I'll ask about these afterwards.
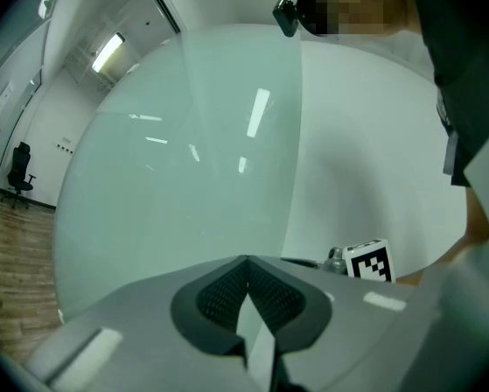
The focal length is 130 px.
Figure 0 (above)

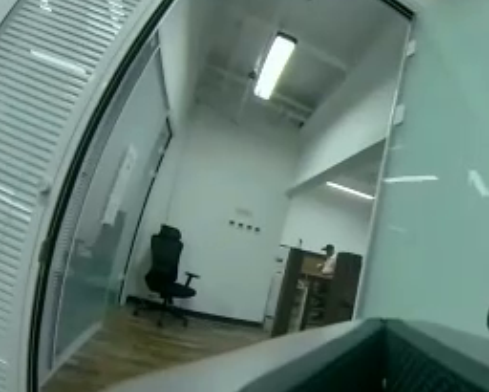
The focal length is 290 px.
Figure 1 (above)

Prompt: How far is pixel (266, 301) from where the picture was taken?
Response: About 3871 millimeters.

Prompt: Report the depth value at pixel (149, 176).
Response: About 3564 millimeters.

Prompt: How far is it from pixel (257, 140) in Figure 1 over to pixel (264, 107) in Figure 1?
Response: About 516 millimeters.

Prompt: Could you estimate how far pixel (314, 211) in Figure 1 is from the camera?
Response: About 4159 millimeters.

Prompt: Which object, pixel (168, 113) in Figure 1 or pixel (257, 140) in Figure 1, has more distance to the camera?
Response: Pixel (257, 140) in Figure 1.

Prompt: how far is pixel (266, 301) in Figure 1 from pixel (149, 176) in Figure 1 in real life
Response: About 2094 millimeters.

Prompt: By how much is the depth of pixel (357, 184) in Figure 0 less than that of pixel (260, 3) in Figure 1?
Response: 2374 millimeters.

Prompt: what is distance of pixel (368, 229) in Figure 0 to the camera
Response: About 233 millimeters.

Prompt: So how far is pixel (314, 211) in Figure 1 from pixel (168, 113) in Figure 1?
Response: About 2314 millimeters.

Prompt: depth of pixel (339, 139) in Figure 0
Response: About 332 millimeters.

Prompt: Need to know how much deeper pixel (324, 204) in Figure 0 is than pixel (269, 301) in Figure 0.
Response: About 257 millimeters.

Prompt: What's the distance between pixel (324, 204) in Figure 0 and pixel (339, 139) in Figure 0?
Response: About 212 millimeters.

